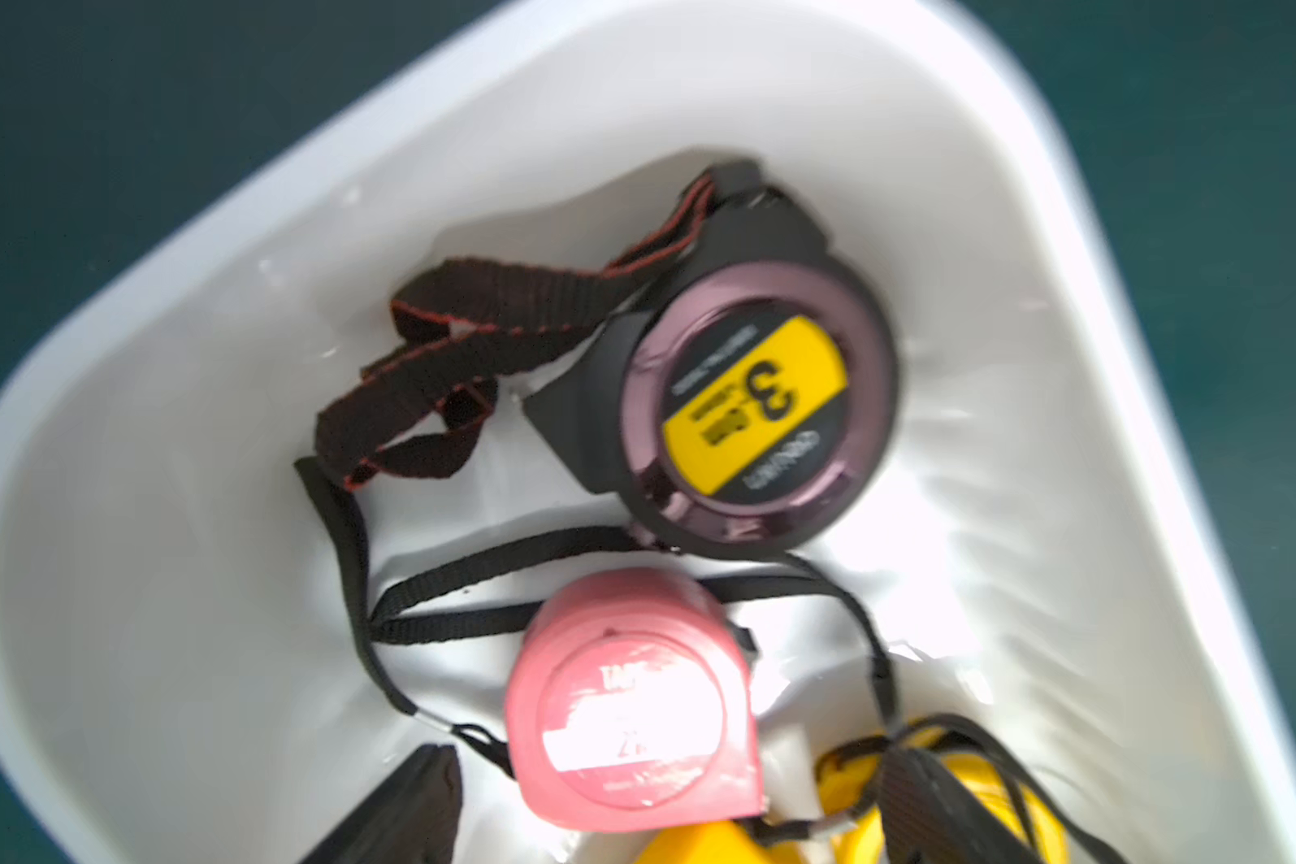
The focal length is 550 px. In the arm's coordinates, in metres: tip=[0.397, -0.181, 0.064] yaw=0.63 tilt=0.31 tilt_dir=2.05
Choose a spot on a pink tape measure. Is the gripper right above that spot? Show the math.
Pink tape measure: pixel (631, 705)
Where the gripper would land: (669, 705)
Error right in the image: about -0.009 m
Error up in the image: about 0.000 m
Image right, in the arm's axes = (cos(yaw), sin(yaw)) = (cos(0.63), sin(0.63)) = (0.808, 0.589)
Image up, in the arm's axes = (-sin(yaw), cos(yaw)) = (-0.589, 0.808)
Move = error right * image right + error up * image up = -0.009 * (0.808, 0.589) + 0.000 * (-0.589, 0.808) = (-0.007, -0.005) m
Goal = tip + move = (0.397, -0.181) + (-0.007, -0.005) = (0.390, -0.186) m
Distance to move = sqrt((-0.007)^2 + (-0.005)^2) = 0.009 m
Lined up (within 0.02 m)? 0.009 < 0.02, so yes
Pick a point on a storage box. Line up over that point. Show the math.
Storage box: pixel (71, 440)
Where the gripper would land: (669, 705)
Error right in the image: about -0.083 m
Error up in the image: about 0.057 m
Image right, in the arm's axes = (cos(yaw), sin(yaw)) = (cos(0.63), sin(0.63)) = (0.808, 0.589)
Image up, in the arm's axes = (-sin(yaw), cos(yaw)) = (-0.589, 0.808)
Move = error right * image right + error up * image up = -0.083 * (0.808, 0.589) + 0.057 * (-0.589, 0.808) = (-0.101, -0.003) m
Goal = tip + move = (0.397, -0.181) + (-0.101, -0.003) = (0.296, -0.184) m
Distance to move = sqrt((-0.101)^2 + (-0.003)^2) = 0.101 m
Already lined up (within 0.02 m)? 0.101 >= 0.02, so no
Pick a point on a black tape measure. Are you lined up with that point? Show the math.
Black tape measure: pixel (754, 405)
Where the gripper would land: (669, 705)
Error right in the image: about 0.014 m
Error up in the image: about 0.060 m
Image right, in the arm's axes = (cos(yaw), sin(yaw)) = (cos(0.63), sin(0.63)) = (0.808, 0.589)
Image up, in the arm's axes = (-sin(yaw), cos(yaw)) = (-0.589, 0.808)
Move = error right * image right + error up * image up = 0.014 * (0.808, 0.589) + 0.060 * (-0.589, 0.808) = (-0.024, 0.057) m
Goal = tip + move = (0.397, -0.181) + (-0.024, 0.057) = (0.373, -0.124) m
Distance to move = sqrt((-0.024)^2 + 0.057^2) = 0.062 m
Lined up (within 0.02 m)? 0.062 >= 0.02, so no
